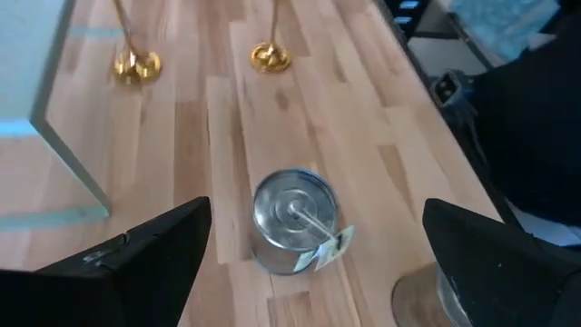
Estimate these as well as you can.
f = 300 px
<question>Horizontally in the photo, is the path from the shiny gold candle stick holder @ (136, 64) to the lid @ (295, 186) to the right or to the left?</question>
<answer>Right.</answer>
<question>The shiny gold candle stick holder @ (136, 64) stays put while the lid is moved to it. Is that move closer to the camera or farther from the camera?</question>
<answer>Farther.</answer>
<question>Direction in the image for moving the shiny gold candle stick holder @ (136, 64) to the lid? Answer up or down.</question>
<answer>Down.</answer>
<question>Is the lid wider than a width of 1.3 inches? Answer yes or no.</question>
<answer>Yes.</answer>
